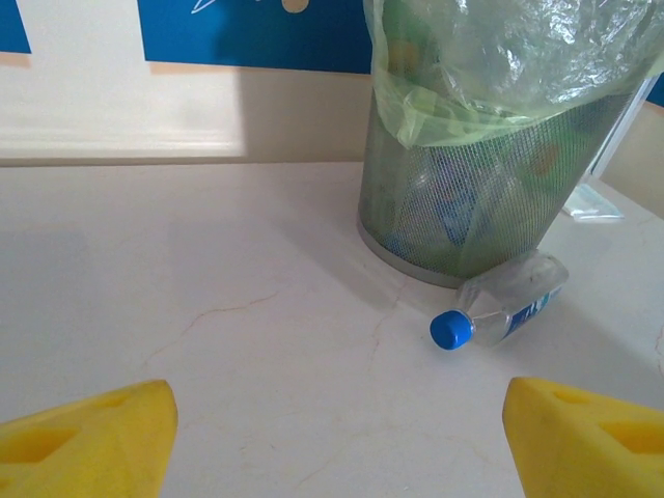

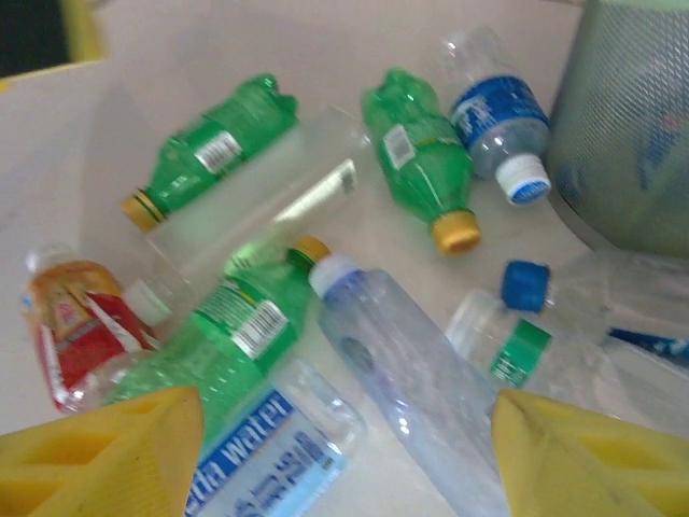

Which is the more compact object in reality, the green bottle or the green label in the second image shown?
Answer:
green label
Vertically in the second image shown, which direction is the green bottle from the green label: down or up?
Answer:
up
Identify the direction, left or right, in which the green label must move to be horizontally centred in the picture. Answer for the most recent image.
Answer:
left
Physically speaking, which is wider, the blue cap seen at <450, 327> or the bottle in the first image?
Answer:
bottle
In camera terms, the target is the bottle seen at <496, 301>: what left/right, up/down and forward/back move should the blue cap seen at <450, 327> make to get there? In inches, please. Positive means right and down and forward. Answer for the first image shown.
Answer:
[1.9, -0.7, 0.9]
